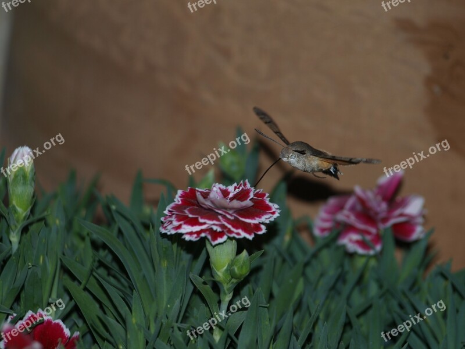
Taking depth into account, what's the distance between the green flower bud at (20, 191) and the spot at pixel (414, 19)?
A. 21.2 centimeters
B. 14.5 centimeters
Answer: A
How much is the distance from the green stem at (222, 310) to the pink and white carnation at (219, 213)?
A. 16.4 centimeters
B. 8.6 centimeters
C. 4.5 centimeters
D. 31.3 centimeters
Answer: C
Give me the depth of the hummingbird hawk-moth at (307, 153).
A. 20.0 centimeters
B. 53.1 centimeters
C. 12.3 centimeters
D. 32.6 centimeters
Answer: D
